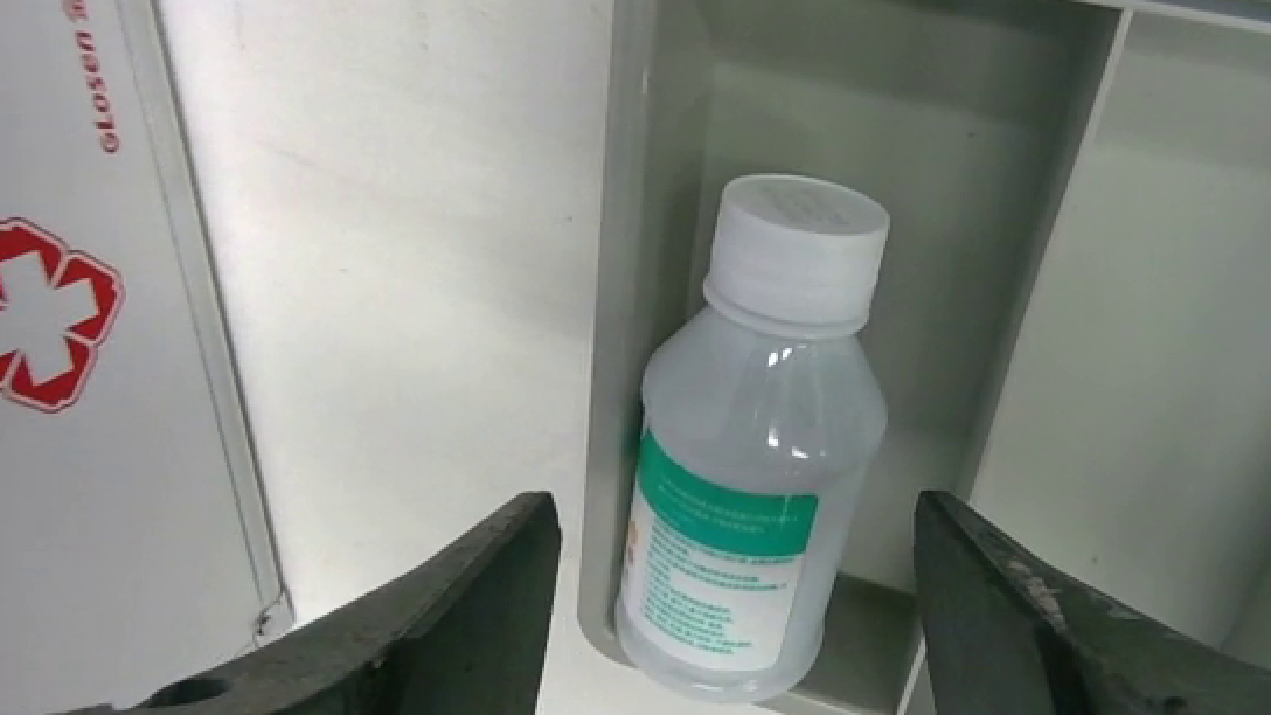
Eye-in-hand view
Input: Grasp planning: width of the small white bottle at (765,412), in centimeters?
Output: Roughly 4.0 centimeters.
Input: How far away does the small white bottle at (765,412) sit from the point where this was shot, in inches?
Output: I'd estimate 6.0 inches.
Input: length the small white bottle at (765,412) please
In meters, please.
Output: Roughly 0.101 meters.
